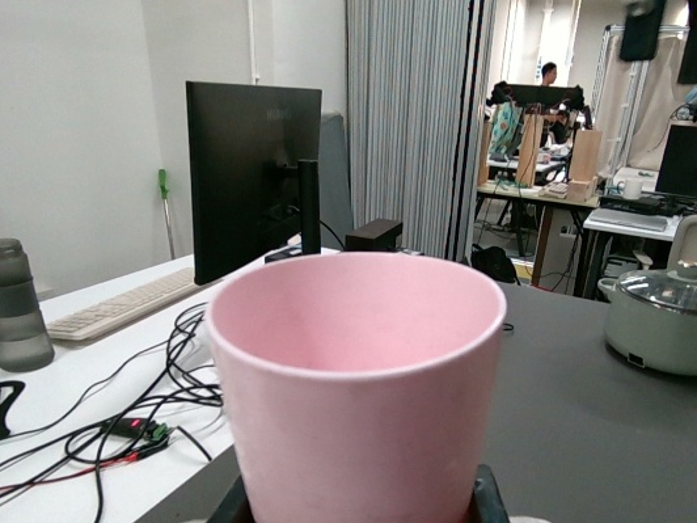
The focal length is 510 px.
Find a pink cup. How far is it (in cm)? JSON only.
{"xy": [357, 359], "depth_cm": 15.1}
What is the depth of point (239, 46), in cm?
209.6
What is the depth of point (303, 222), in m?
1.038
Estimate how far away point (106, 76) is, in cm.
216.3
